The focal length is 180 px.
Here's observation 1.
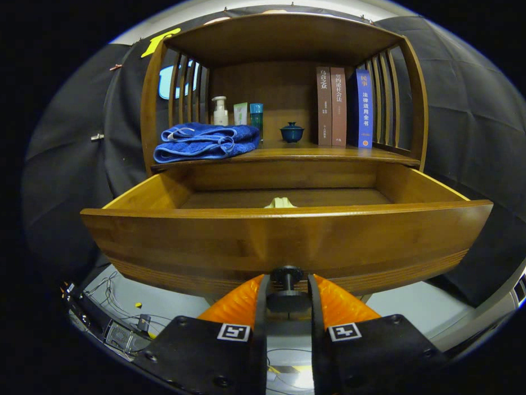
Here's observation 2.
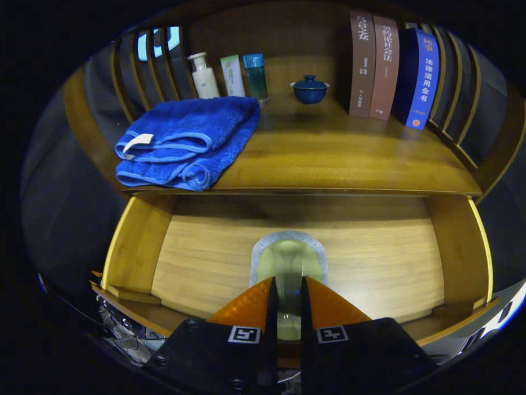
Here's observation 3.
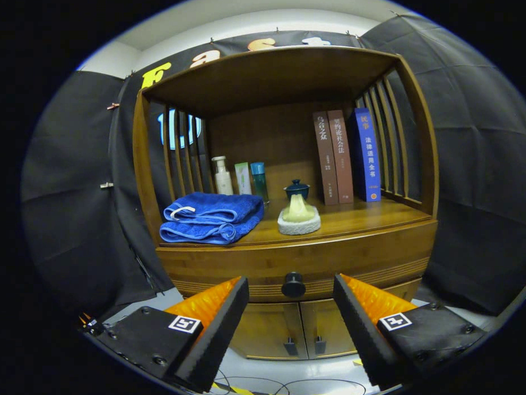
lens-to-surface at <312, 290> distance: 26.7 cm
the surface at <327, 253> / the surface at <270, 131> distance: 48.6 cm
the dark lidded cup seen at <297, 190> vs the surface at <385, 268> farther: the dark lidded cup seen at <297, 190>
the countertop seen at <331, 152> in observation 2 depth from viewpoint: 20.0 cm
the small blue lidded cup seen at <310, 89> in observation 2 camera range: 27.1 cm
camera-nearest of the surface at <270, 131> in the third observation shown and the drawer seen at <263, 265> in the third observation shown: the drawer seen at <263, 265> in the third observation shown
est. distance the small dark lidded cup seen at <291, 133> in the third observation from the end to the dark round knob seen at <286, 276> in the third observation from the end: 45.0 cm
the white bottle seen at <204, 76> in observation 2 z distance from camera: 27.6 cm
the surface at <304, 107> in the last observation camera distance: 55.0 cm
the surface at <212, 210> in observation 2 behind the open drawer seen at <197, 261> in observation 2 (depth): 5.9 cm
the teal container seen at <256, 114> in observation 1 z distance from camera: 48.0 cm
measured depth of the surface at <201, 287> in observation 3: 31.2 cm
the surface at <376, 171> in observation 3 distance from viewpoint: 37.8 cm
